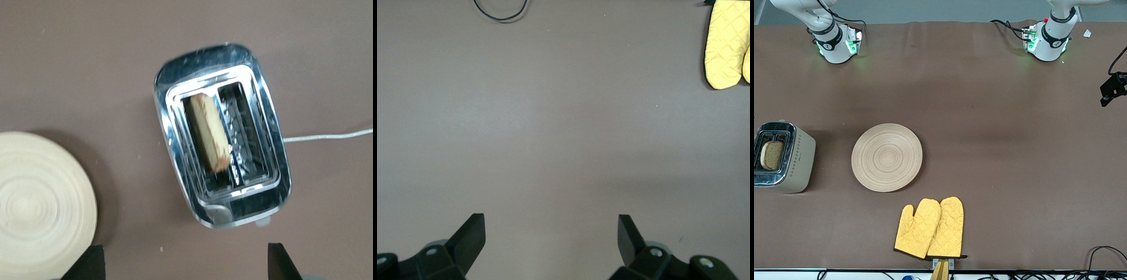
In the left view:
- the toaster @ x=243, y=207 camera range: 384 millimeters
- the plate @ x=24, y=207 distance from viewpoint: 571 millimeters
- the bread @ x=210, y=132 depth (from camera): 368 millimeters
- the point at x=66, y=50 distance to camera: 559 millimeters
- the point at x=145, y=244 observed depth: 576 millimeters
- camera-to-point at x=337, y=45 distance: 534 millimeters
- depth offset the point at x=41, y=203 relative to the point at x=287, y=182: 187 millimeters
